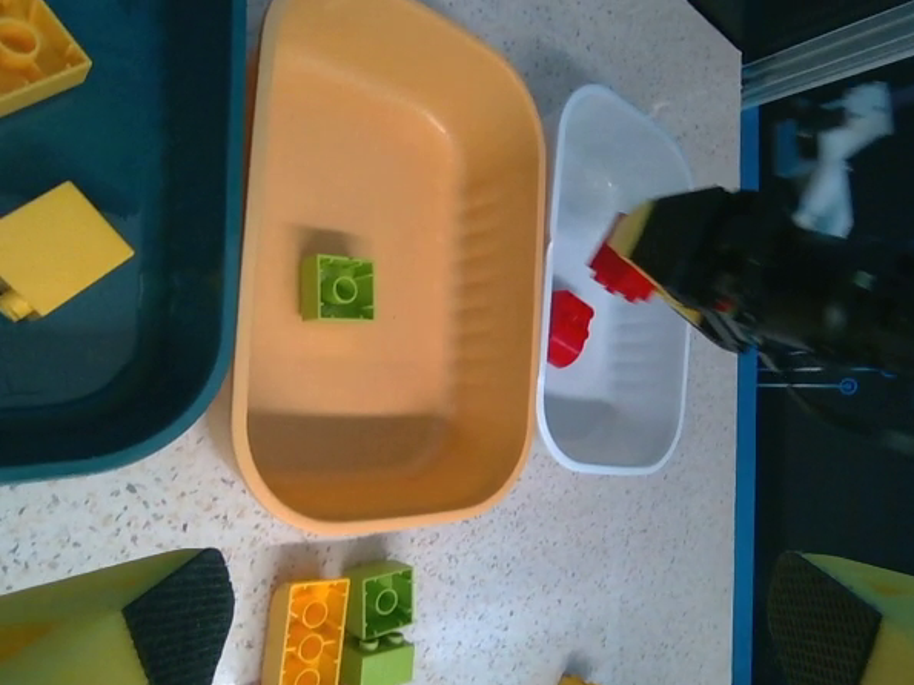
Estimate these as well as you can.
If this photo were printed on clear film and viewed from the front, would the green lego near [335, 283] be on the left or right of the yellow lego near [59, 244]?
Answer: Right.
Which way would a fan aimed from the green lego near [335, 283] at the yellow lego near [59, 244] push the air, right or left as seen by the camera?
Answer: Left.
